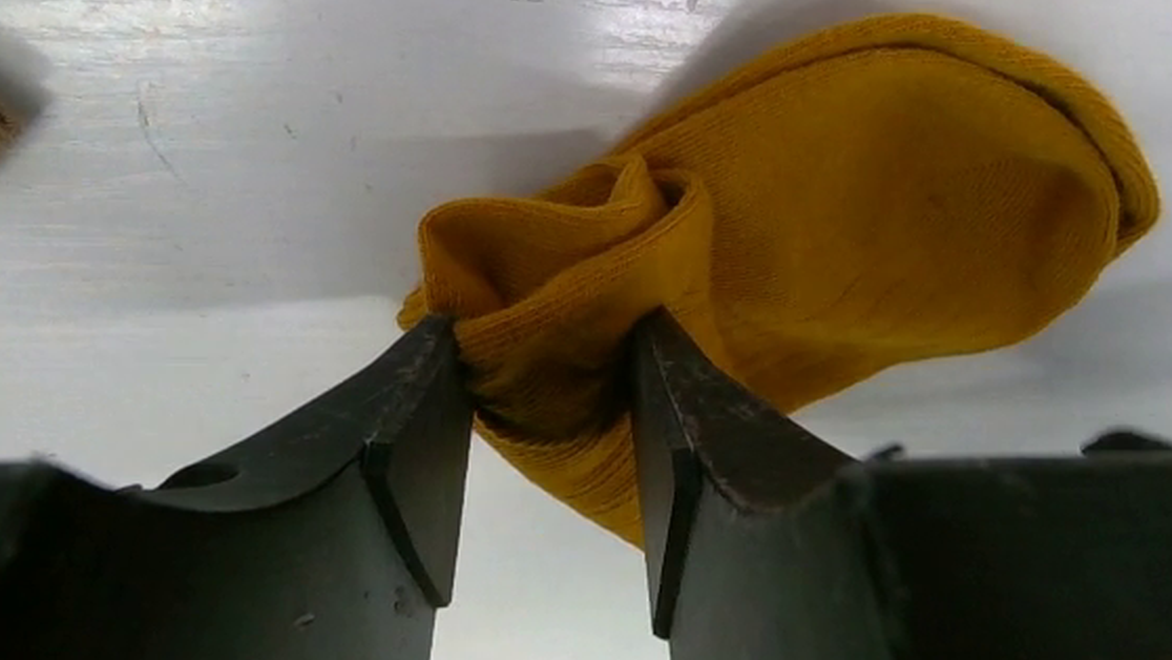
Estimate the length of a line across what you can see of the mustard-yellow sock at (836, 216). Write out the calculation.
Real size ≈ 11.1 cm
Opposite edges: (477, 405), (1089, 84)
Apparent size = √((1089 - 477)² + (405 - 84)²) = 691 px
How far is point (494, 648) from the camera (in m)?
0.230
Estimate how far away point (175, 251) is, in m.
0.146
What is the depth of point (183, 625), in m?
0.051
